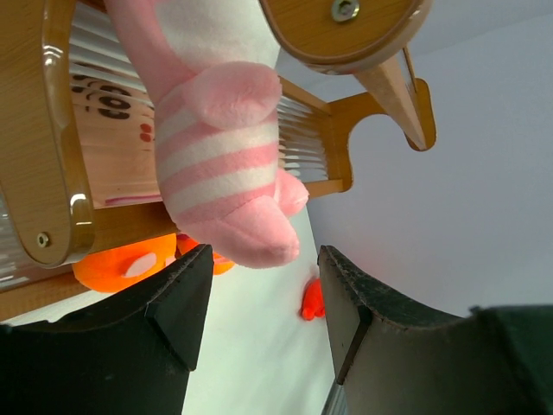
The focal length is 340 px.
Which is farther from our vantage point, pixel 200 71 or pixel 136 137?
pixel 136 137

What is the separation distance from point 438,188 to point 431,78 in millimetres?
240

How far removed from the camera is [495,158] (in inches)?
27.82

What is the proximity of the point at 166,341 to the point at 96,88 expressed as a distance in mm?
199

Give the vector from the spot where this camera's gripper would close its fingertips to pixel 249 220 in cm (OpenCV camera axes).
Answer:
(-0.8, -1.2, 1.4)

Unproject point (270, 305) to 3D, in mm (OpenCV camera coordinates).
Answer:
(-15, 168, 609)

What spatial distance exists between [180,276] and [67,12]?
114 mm

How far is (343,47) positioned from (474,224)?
0.793 meters

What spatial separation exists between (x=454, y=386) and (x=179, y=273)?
82 millimetres

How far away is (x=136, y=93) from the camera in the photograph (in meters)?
0.245

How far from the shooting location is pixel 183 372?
0.106m

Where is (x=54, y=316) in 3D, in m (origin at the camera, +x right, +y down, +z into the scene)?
(-0.186, 0.086, 0.278)

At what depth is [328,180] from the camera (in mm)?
497

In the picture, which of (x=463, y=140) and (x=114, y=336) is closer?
(x=114, y=336)

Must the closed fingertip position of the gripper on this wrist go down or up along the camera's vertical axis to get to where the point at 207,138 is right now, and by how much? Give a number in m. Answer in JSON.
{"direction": "up", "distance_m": 0.050}

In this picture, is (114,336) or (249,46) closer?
(114,336)

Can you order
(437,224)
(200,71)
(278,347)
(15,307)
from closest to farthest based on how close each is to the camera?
(200,71) → (15,307) → (278,347) → (437,224)

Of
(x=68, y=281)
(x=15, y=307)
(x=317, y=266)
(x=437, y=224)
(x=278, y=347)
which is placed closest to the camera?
(x=15, y=307)

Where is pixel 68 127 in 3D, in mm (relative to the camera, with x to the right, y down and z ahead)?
(-84, -34, 134)

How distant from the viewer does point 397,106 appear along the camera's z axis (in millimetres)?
165

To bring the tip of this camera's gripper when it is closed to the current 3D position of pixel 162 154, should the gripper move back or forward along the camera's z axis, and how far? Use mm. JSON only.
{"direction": "forward", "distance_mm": 21}

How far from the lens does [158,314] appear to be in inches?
3.33

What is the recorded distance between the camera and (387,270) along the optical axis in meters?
0.851

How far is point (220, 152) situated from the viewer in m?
0.158

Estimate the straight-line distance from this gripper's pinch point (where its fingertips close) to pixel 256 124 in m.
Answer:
0.060

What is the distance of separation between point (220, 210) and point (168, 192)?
30 mm

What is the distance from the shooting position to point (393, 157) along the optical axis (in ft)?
2.570
